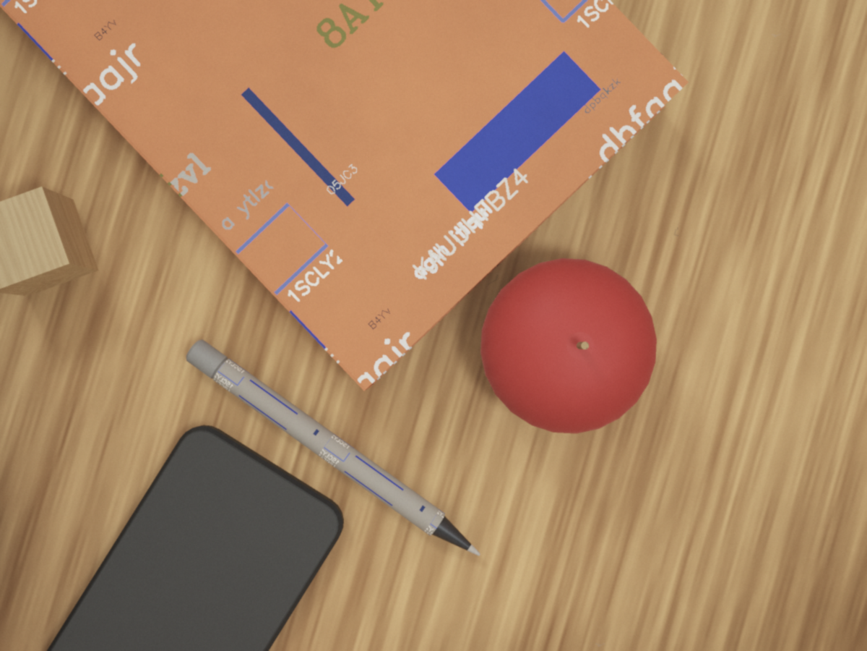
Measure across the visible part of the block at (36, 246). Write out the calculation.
True size: about 3.7 cm
Opposite edges: (18, 195), (51, 286)
Size in pixels = sqrt((51 - 18)^2 + (286 - 195)^2) = 97 px
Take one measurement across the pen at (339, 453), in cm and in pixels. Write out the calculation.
True size: about 13.7 cm
Opposite edges: (191, 347), (479, 554)
Size in pixels = sqrt((479 - 191)^2 + (554 - 347)^2) = 355 px
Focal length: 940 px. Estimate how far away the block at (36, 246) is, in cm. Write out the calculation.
Distance = focal length * true size / size in pixels = 940 * 3.7 / 97 = 35.9 cm
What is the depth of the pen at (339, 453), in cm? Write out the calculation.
Distance = focal length * true size / size in pixels = 940 * 13.7 / 355 = 36.3 cm
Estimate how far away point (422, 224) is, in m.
0.338
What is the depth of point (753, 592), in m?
0.369
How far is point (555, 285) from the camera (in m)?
0.320
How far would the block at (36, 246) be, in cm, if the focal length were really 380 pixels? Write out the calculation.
Distance = focal length * true size / size in pixels = 380 * 3.7 / 97 = 14.5 cm
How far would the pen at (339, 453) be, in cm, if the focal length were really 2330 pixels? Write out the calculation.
Distance = focal length * true size / size in pixels = 2330 * 13.7 / 355 = 89.9 cm
